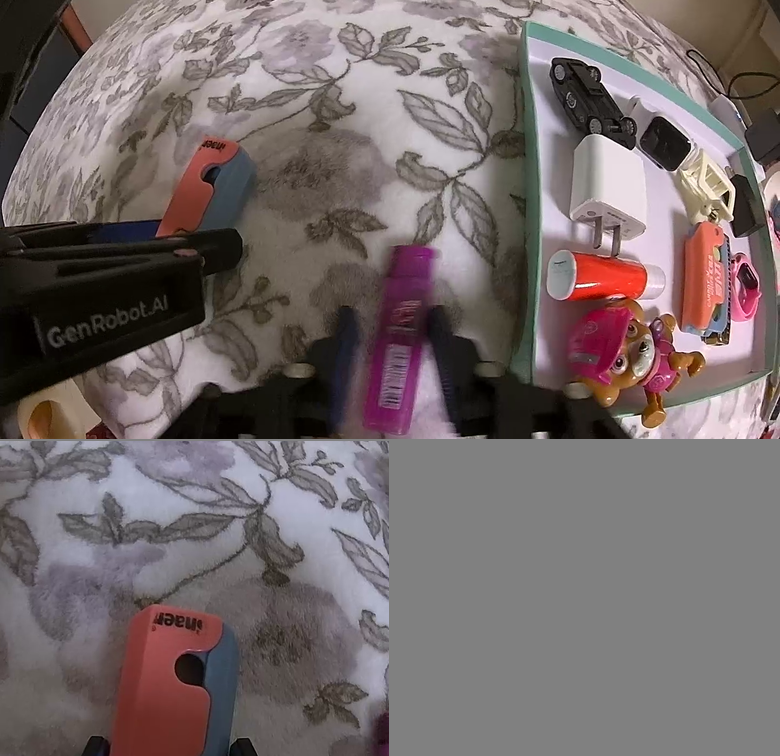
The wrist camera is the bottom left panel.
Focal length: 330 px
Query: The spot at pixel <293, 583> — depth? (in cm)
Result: 15.1 centimetres
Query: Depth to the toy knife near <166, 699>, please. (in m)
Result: 0.102 metres
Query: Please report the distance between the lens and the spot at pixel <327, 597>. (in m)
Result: 0.153 metres
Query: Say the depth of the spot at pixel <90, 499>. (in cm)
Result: 14.6 centimetres
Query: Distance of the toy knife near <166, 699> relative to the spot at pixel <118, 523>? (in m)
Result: 0.083 metres
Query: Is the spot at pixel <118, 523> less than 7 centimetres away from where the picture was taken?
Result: no
